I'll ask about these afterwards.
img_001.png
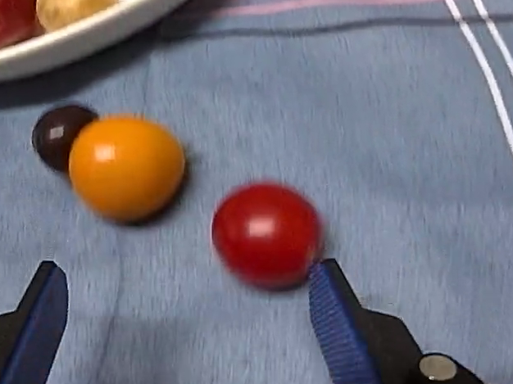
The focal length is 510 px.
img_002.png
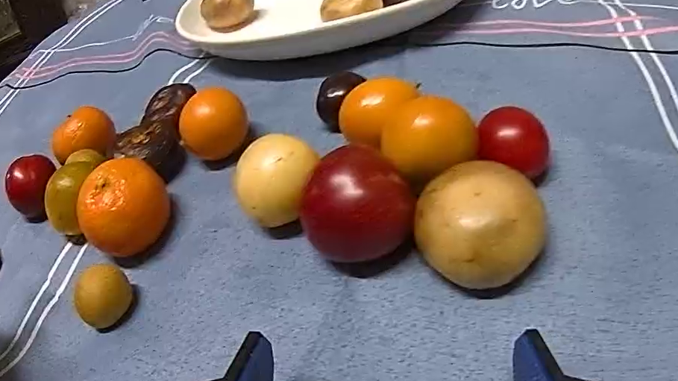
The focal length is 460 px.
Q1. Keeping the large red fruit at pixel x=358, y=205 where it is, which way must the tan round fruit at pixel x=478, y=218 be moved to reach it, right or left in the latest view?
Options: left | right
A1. left

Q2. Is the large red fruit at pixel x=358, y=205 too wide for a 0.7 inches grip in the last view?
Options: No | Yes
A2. Yes

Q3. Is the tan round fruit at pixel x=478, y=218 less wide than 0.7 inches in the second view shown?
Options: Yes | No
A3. No

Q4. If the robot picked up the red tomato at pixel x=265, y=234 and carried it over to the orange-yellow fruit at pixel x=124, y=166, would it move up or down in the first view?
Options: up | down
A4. up

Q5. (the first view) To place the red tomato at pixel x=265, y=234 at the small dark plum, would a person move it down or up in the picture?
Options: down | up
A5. up

